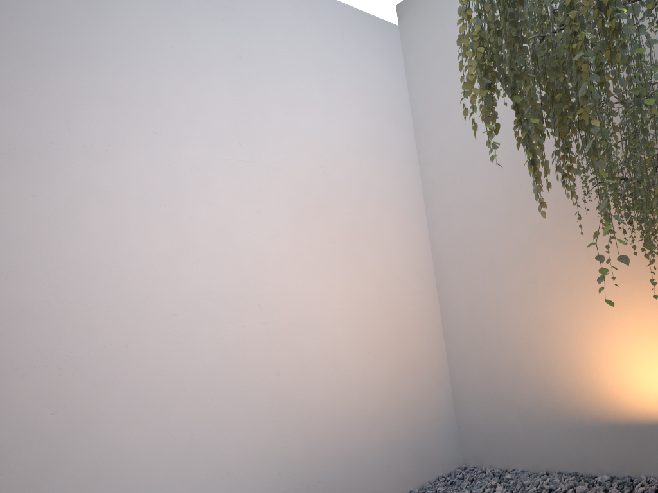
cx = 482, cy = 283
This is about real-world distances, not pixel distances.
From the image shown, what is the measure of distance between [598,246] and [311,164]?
1759 millimetres

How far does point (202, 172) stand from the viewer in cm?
271

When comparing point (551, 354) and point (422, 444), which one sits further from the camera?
point (422, 444)

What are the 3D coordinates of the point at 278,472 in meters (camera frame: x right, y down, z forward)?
(-1.02, 0.97, 2.76)

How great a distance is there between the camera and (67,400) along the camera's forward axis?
215 cm

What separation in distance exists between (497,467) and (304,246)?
74.2 inches

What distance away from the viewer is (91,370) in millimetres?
2231

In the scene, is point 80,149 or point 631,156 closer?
point 631,156

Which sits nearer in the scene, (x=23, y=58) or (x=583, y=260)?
(x=23, y=58)

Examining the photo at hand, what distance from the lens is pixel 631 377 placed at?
2931 mm

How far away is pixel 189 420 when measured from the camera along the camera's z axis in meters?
2.48

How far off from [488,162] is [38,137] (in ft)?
7.45

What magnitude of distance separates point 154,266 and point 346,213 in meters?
1.14

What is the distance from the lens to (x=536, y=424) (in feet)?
11.0

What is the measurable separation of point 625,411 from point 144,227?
258 centimetres

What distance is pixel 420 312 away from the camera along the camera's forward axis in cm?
369

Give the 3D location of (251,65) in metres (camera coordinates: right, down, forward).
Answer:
(-1.30, -1.21, 3.02)

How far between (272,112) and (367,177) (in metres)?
0.70

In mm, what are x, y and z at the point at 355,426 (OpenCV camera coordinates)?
(-715, 837, 3149)

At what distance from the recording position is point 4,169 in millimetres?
2122

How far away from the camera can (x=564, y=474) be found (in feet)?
10.4

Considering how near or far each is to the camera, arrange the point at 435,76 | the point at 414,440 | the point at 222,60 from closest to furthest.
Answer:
the point at 222,60 → the point at 414,440 → the point at 435,76

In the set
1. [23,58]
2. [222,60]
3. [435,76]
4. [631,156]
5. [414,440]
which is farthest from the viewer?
[435,76]
